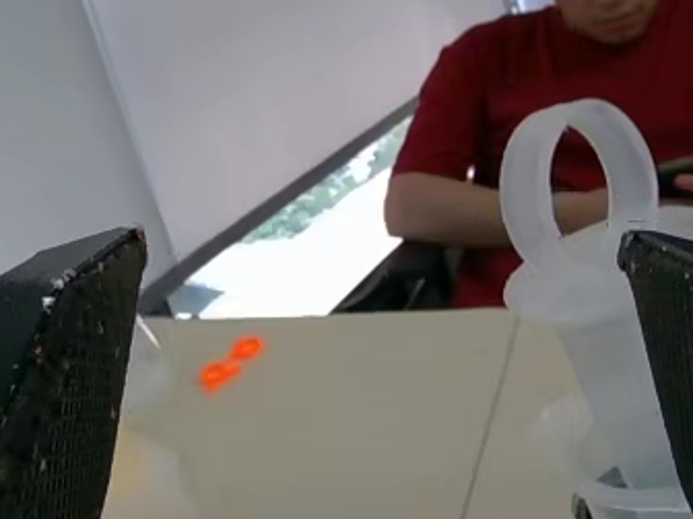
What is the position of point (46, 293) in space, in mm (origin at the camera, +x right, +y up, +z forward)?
(-28, -3, 73)

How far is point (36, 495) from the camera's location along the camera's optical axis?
68mm

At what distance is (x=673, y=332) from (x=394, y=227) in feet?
3.26

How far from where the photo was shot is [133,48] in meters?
0.99

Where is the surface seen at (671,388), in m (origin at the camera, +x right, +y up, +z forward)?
(0.037, -0.015, 0.096)

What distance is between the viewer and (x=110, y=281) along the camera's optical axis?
0.291 ft

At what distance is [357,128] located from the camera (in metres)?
1.45

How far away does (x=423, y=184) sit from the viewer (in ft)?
3.54

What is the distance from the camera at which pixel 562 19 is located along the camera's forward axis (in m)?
1.07

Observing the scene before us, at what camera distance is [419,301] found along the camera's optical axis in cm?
103.3

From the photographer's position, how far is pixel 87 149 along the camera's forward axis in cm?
92.2

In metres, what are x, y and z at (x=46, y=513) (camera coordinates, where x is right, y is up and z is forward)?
(-0.026, -0.022, 0.070)

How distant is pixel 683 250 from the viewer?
0.298 feet
